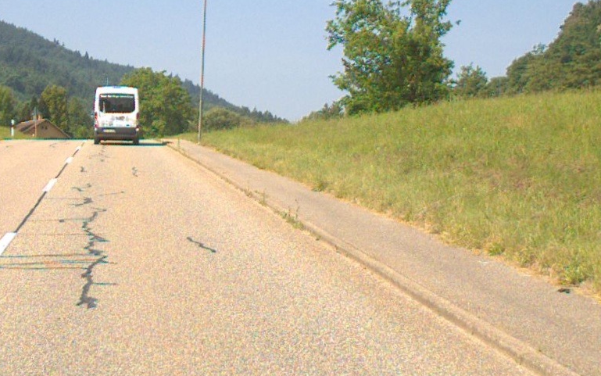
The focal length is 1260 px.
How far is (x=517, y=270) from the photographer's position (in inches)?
485

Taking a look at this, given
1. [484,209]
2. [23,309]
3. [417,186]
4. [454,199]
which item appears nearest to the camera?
[23,309]

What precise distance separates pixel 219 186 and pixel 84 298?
49.7 ft

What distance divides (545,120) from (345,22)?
3461 centimetres

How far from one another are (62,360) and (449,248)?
699 cm

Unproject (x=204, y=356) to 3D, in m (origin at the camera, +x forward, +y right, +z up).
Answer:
(8.14, -0.62, -1.02)

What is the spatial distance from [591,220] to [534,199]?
7.63ft

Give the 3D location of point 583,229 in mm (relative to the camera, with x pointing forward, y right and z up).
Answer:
(12523, 2688, -366)

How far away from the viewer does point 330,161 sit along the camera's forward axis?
2707 cm

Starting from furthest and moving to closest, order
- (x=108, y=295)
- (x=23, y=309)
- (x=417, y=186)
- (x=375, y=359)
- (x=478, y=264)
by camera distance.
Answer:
(x=417, y=186)
(x=478, y=264)
(x=108, y=295)
(x=23, y=309)
(x=375, y=359)

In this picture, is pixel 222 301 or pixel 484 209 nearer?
pixel 222 301

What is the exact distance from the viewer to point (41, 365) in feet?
25.6

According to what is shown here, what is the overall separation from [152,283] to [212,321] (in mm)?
2198

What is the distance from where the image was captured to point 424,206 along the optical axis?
56.6 ft

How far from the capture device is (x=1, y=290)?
10.9m

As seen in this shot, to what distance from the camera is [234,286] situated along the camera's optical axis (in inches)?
452

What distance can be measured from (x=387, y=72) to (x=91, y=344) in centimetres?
4660

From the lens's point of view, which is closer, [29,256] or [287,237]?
[29,256]

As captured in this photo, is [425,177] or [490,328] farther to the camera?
[425,177]

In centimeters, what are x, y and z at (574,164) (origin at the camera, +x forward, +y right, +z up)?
(1614, 336, 29)

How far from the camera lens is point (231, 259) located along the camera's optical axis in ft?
44.1

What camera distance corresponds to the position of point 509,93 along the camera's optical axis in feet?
94.1

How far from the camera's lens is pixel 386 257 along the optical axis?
13017mm
